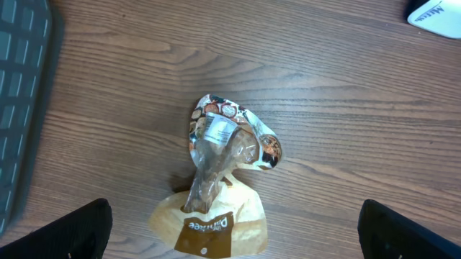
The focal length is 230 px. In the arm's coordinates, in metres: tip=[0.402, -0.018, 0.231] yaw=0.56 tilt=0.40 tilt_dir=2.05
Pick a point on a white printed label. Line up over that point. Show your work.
White printed label: pixel (220, 128)
Spot straight below the gripper: (225, 149)
Gap right in the picture ~ -0.007 m
Gap up in the picture ~ 0.025 m
Picture right, in the arm's axes = (cos(yaw), sin(yaw)) = (cos(0.56), sin(0.56)) = (0.847, 0.531)
Picture up, in the arm's axes = (-sin(yaw), cos(yaw)) = (-0.531, 0.847)
Move = gap right * picture right + gap up * picture up = -0.007 * (0.847, 0.531) + 0.025 * (-0.531, 0.847) = (-0.019, 0.017) m
New position = tip + move = (0.402, -0.018) + (-0.019, 0.017) = (0.383, -0.001) m
Distance to move = sqrt((-0.019)**2 + 0.017**2) = 0.025 m
Lined up before the move (within 0.02 m)? 0.025 >= 0.02, so no
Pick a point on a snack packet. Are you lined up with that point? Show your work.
Snack packet: pixel (207, 220)
Spot straight below the gripper: (225, 149)
Gap right in the picture ~ -0.022 m
Gap up in the picture ~ -0.089 m
Picture right, in the arm's axes = (cos(yaw), sin(yaw)) = (cos(0.56), sin(0.56)) = (0.847, 0.531)
Picture up, in the arm's axes = (-sin(yaw), cos(yaw)) = (-0.531, 0.847)
Move = gap right * picture right + gap up * picture up = -0.022 * (0.847, 0.531) + (-0.089) * (-0.531, 0.847) = (0.029, -0.087) m
New position = tip + move = (0.402, -0.018) + (0.029, -0.087) = (0.431, -0.105) m
Distance to move = sqrt(0.029**2 + (-0.087)**2) = 0.092 m
Lined up (within 0.02 m)? 0.092 >= 0.02, so no
